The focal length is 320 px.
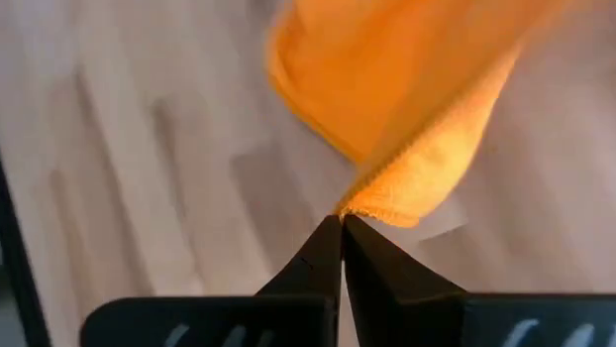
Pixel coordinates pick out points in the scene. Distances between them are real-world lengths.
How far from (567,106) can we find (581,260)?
0.094 metres

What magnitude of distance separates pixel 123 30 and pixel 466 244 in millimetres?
298

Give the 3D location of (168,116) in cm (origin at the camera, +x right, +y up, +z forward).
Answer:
(-10.5, 4.3, 24.2)

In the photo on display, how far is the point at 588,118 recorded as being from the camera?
0.191 metres

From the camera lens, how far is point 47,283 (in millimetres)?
251

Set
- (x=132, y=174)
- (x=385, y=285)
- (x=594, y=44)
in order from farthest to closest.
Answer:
(x=132, y=174), (x=594, y=44), (x=385, y=285)

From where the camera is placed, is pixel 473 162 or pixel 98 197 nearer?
pixel 473 162

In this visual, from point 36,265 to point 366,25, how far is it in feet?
1.013

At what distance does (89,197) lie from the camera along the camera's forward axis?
24.9 centimetres

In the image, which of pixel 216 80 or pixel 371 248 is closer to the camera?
pixel 371 248

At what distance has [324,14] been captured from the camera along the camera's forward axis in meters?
0.218

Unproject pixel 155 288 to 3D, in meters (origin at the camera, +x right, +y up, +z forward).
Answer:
(-0.111, -0.084, 0.234)

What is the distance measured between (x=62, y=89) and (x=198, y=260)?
0.590ft

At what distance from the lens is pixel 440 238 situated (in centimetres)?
20.2

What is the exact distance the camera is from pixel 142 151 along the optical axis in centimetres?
24.4

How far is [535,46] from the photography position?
0.652ft

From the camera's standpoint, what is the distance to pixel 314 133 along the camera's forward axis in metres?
0.221

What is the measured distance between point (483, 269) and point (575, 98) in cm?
12.0

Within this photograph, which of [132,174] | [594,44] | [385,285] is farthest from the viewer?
[132,174]

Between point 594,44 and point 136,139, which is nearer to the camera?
point 594,44

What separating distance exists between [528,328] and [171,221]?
0.778 ft

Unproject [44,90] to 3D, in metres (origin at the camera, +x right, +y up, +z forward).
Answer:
(-0.216, 0.068, 0.264)

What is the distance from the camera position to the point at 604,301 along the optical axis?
3.5 centimetres
